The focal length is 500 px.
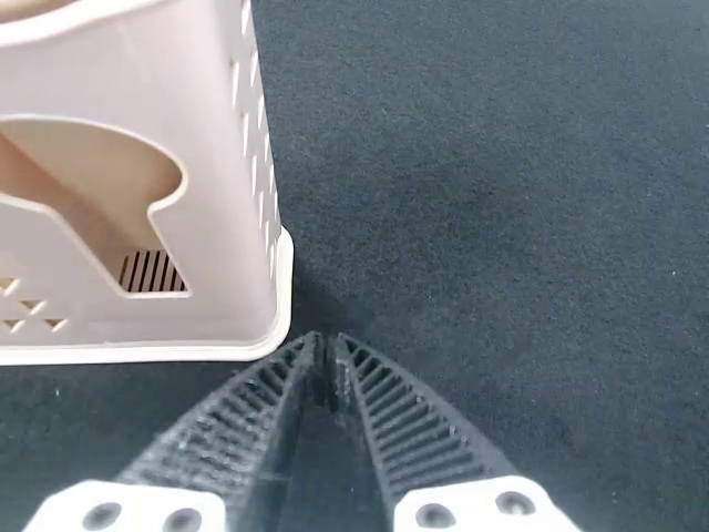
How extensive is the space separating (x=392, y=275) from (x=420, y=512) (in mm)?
144

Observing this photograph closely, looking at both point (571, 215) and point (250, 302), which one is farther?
point (571, 215)

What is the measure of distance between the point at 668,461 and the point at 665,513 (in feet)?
0.06

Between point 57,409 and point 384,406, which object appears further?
point 57,409

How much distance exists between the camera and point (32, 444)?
0.594 feet

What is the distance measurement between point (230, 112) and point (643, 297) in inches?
7.47

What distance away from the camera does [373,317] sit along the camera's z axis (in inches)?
8.18

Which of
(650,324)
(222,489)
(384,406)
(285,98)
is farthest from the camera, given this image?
(285,98)

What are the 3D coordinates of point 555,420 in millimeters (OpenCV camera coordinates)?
(77, 60, 189)

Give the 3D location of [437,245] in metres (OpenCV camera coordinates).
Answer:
(0.040, -0.006, 0.225)

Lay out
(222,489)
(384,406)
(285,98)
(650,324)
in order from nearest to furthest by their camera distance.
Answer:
(222,489)
(384,406)
(650,324)
(285,98)

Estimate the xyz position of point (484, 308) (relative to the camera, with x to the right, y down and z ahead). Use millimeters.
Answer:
(57, 21, 211)

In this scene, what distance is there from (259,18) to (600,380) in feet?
0.86

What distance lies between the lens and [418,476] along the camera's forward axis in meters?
0.09

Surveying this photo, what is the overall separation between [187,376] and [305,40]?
20.1 centimetres

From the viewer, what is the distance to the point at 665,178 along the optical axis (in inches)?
9.71

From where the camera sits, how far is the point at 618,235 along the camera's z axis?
230mm

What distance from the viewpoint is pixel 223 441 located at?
0.314ft

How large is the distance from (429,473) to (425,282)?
13.1 centimetres

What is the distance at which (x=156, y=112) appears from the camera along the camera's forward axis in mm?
97

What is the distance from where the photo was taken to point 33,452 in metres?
0.18

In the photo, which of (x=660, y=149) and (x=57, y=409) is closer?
(x=57, y=409)

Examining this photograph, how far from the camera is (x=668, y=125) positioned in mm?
264
